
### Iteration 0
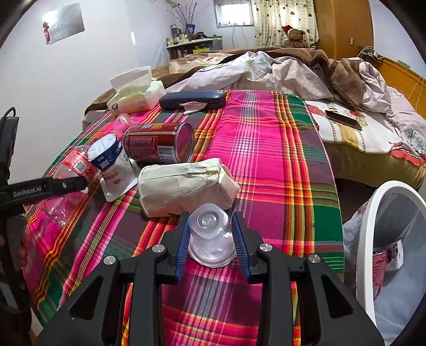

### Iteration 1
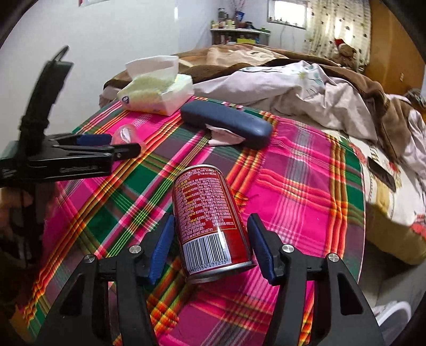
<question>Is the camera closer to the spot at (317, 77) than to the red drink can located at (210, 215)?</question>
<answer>No</answer>
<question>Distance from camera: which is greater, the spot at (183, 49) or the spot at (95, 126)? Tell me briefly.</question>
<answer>That's the spot at (183, 49).</answer>
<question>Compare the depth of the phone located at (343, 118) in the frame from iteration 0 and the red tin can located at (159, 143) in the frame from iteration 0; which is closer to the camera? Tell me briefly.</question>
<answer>Going with the red tin can.</answer>
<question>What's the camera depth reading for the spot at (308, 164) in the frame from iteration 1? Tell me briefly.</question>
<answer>I'd estimate 19 centimetres.</answer>
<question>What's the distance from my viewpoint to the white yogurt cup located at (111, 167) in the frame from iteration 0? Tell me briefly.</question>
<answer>It's roughly 16 centimetres from the lens.</answer>
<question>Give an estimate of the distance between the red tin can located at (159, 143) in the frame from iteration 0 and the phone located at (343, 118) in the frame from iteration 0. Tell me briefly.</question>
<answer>65 centimetres</answer>
